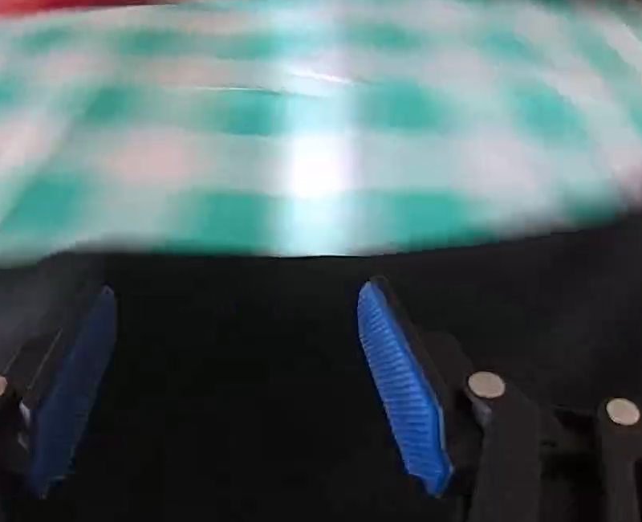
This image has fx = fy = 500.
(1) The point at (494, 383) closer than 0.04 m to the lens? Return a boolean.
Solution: False
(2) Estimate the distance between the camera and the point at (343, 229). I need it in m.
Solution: 0.262 m from the camera.
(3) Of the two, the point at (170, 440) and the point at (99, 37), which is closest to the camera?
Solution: The point at (170, 440) is in front.
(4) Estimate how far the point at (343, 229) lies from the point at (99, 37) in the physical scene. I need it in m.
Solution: Close to 0.311 m.
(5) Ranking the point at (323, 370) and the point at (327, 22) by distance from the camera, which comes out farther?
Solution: That would be the point at (327, 22).
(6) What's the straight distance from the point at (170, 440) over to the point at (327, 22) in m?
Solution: Close to 0.383 m.
